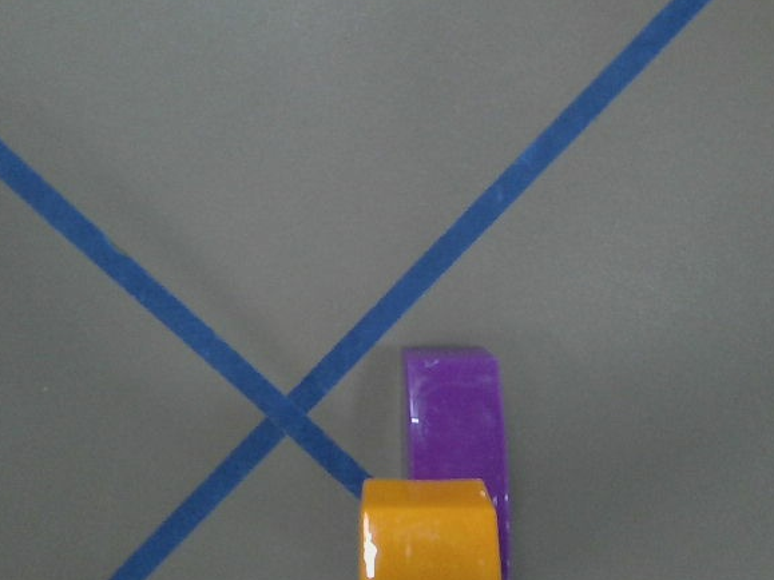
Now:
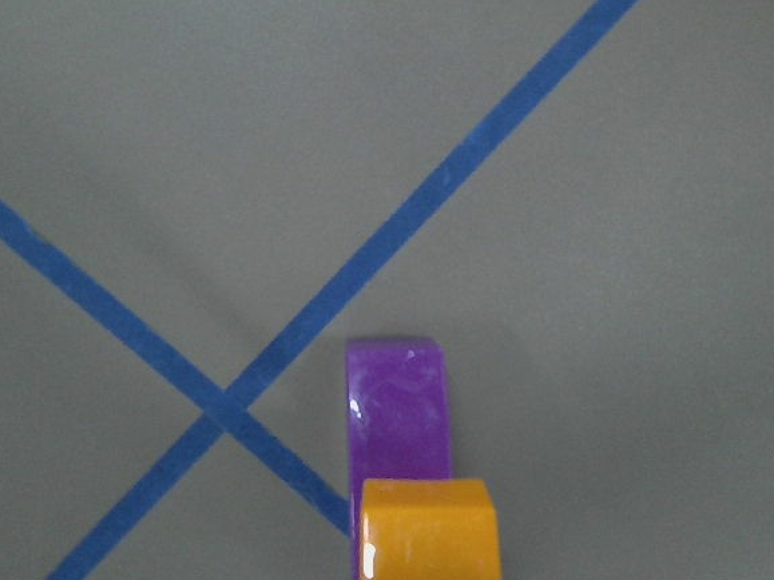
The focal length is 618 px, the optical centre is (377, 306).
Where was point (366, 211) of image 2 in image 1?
[424, 227]
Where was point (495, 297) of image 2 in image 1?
[545, 309]
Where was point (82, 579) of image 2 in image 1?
[147, 575]
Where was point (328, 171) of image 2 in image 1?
[388, 189]
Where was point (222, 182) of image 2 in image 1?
[288, 198]
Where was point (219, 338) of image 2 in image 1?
[283, 346]
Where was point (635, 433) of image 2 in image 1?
[680, 441]
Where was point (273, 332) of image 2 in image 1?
[333, 340]
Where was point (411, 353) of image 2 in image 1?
[465, 361]
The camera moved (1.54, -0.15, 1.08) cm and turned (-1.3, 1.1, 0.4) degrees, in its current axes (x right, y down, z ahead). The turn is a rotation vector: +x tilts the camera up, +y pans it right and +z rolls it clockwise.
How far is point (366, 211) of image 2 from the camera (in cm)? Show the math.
Same point in image 1: (424, 227)
Lens distortion: small
With the camera's turn undone = (424, 227) rotated by (1.3, -1.1, -0.4) degrees = (412, 213)
Parallax in x = 412 − 366 = 46 px
Pixels from centre = 412 − 377 = 35 px
Depth = (focal length × move right − pixels from centre × move ahead) / parallax = (618 × 1.54 − 35 × 1.08) / 46 = (951.72 − 37.8) / 46 = 913.92 / 46 = 19.9 cm
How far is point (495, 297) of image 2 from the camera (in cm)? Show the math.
Same point in image 1: (545, 309)
Lens distortion: small
With the camera's turn undone = (545, 309) rotated by (1.3, -1.1, -0.4) degrees = (532, 294)
Parallax in x = 532 − 495 = 37 px
Pixels from centre = 532 − 377 = 155 px
Depth = (focal length × move right − pixels from centre × move ahead) / parallax = (618 × 1.54 − 155 × 1.08) / 37 = (951.72 − 167.4) / 37 = 784.32 / 37 = 21.2 cm
